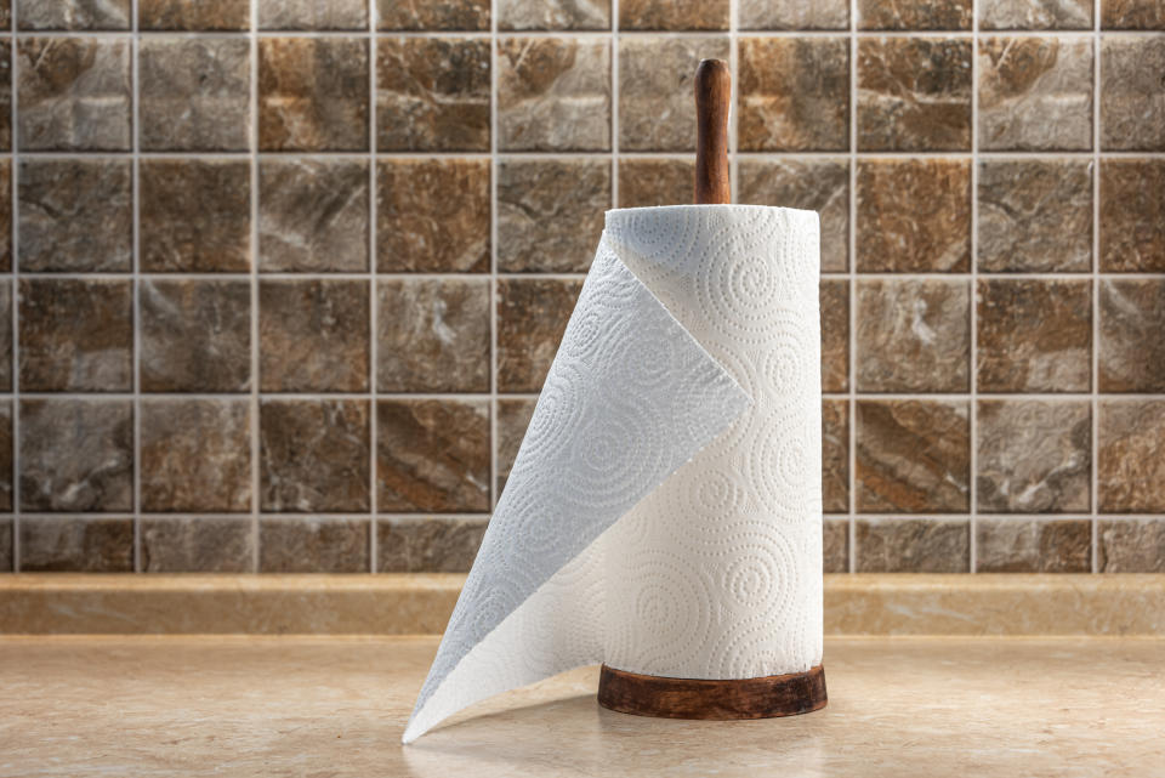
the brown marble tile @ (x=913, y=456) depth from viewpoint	1.059 metres
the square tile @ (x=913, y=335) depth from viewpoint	1.060 metres
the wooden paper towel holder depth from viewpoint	0.809 metres
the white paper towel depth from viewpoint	0.780 metres
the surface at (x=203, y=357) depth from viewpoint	1.061 metres
